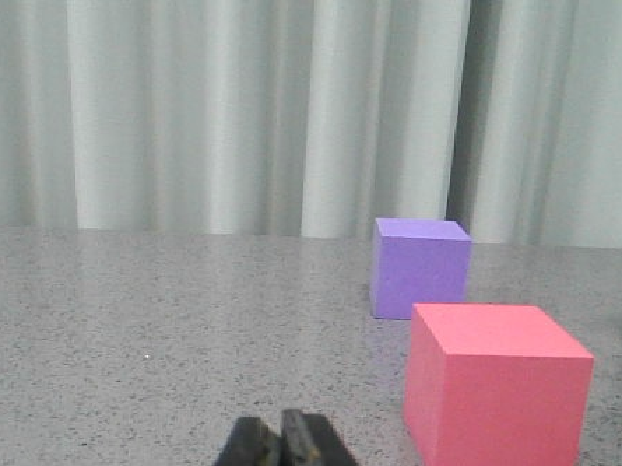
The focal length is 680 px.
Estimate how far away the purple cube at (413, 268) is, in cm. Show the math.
True size ≈ 6.4 cm
Opposite edges: (373, 267), (468, 271)
Size in the image = √((468 − 373)² + (271 − 267)²) = 95 px
Distance = focal length × true size ÷ size in the image = 680 × 6.4 ÷ 95 = 45.8 cm
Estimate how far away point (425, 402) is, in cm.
29.8
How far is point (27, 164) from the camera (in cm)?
71.5
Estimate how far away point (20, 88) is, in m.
0.691
